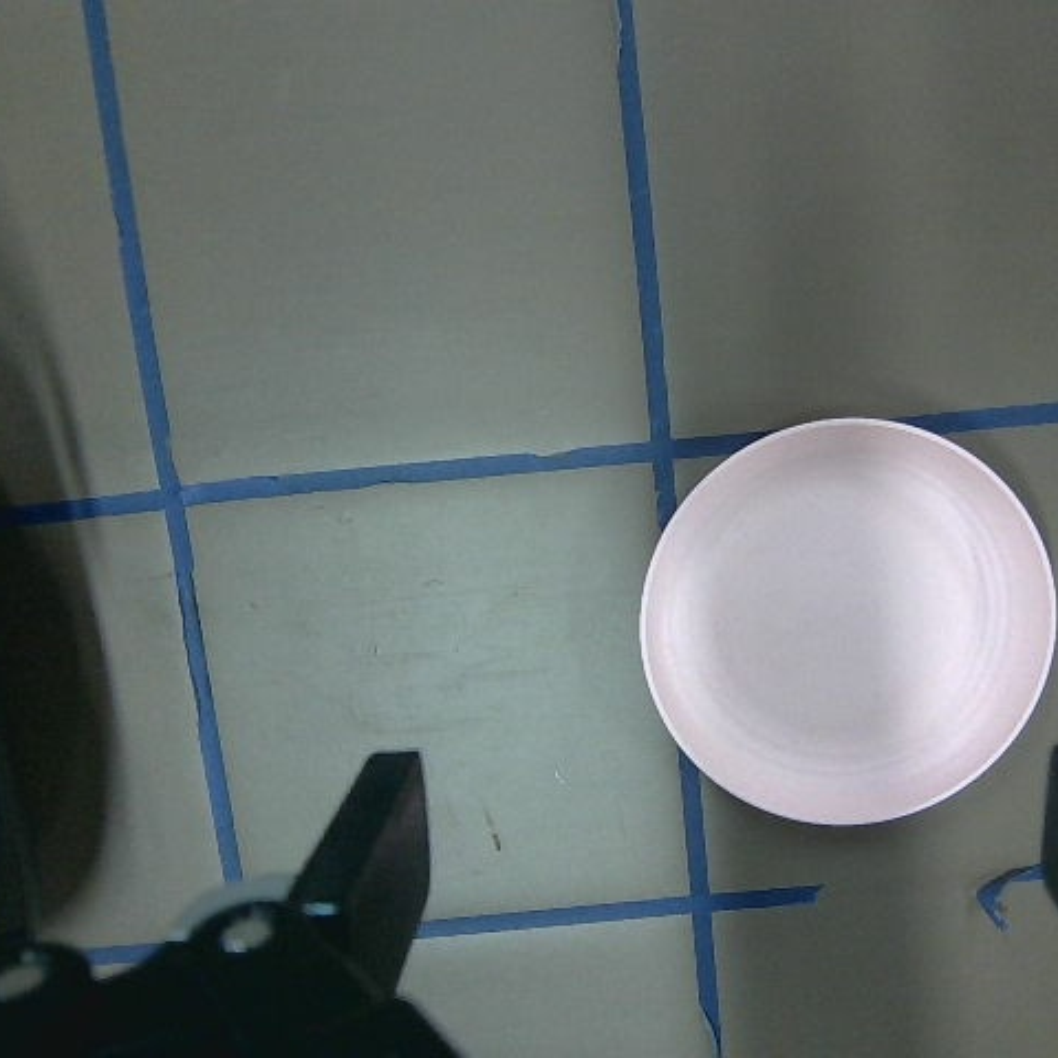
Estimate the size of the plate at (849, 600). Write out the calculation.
True size ~ 19.4 cm
Opposite edges: (702, 768), (995, 475)
Size in pixels = sqrt((995 - 702)**2 + (768 - 475)**2) = 414 px
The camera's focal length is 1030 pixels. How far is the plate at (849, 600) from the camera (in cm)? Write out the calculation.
Distance = focal length * true size / size in pixels = 1030 * 19.4 / 414 = 48.3 cm
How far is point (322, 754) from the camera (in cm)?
51.6
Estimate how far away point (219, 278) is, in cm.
47.8
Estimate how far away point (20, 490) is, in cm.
49.1
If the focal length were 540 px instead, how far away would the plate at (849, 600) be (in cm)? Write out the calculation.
Distance = focal length * true size / size in pixels = 540 * 19.4 / 414 = 25.3 cm
